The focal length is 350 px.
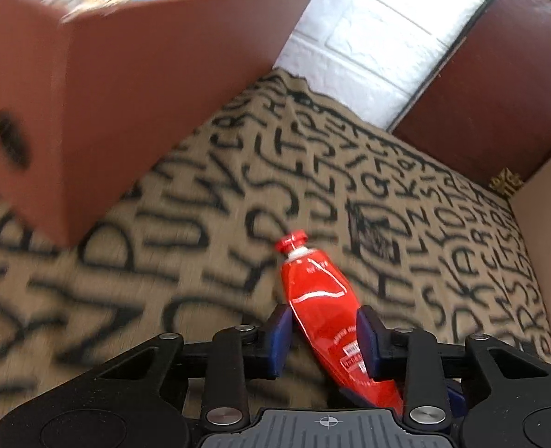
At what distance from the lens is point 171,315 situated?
0.143 meters

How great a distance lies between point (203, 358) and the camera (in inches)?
3.69

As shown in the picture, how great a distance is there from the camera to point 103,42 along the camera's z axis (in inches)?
3.31

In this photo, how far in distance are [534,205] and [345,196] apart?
11.63 inches

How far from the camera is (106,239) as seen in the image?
15.2 centimetres

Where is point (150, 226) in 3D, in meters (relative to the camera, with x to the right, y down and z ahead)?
(-0.063, 0.001, 0.166)

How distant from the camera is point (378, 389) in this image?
0.130 metres

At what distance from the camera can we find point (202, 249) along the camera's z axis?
170 mm

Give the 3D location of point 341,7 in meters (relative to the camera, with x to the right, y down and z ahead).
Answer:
(0.062, -0.231, 0.312)

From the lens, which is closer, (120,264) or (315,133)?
(120,264)

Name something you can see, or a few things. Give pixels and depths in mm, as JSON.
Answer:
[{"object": "red tube", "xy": [325, 302], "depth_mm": 158}, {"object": "brown cardboard box", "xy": [95, 103], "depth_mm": 101}, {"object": "white brick wall", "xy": [382, 25], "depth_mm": 317}]

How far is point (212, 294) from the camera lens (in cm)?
15.8

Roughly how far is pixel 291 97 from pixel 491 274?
0.251 m

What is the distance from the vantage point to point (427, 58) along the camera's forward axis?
330mm

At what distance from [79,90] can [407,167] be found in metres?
0.304

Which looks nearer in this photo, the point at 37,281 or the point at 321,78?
the point at 37,281

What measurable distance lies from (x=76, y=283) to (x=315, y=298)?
0.364 ft
